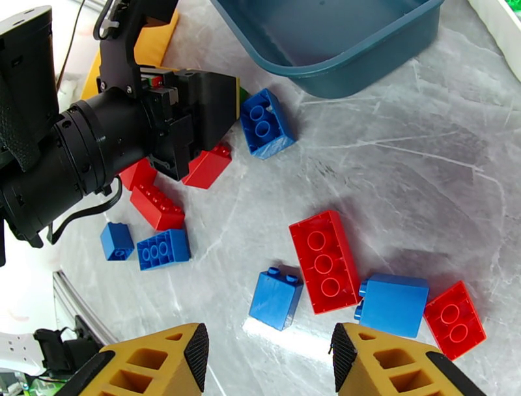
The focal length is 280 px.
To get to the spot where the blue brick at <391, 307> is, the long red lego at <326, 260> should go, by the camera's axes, 33 millimeters right, 22 millimeters down and 39 millimeters back.
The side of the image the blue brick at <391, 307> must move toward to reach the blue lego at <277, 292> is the left.
